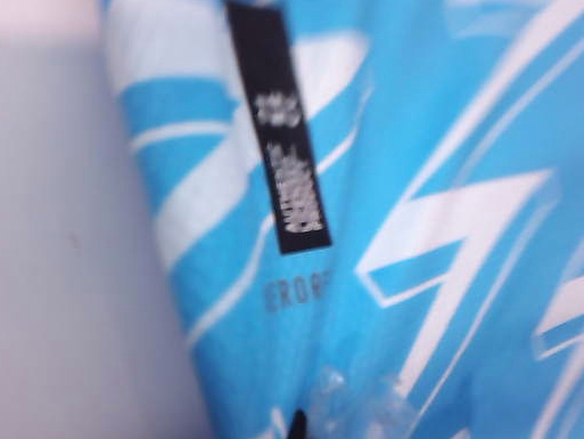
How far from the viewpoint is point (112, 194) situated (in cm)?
11.7

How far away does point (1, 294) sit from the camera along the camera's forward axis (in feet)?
0.371

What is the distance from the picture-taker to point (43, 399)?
11.8cm

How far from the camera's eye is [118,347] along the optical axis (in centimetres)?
12.4

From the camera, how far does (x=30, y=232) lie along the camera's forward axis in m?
0.113

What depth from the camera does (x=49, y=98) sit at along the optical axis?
4.28 inches

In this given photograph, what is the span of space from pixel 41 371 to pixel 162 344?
0.084ft

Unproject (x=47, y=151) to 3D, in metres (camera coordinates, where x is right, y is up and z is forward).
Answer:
(-0.049, 0.014, 0.109)

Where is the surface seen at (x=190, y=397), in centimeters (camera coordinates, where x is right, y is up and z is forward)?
(-2.5, -4.5, 13.2)

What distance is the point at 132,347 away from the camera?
12.5 centimetres

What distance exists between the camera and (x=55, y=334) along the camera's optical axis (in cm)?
11.8

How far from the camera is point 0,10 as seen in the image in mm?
105

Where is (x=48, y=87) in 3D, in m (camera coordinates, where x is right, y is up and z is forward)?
(-0.049, 0.027, 0.108)
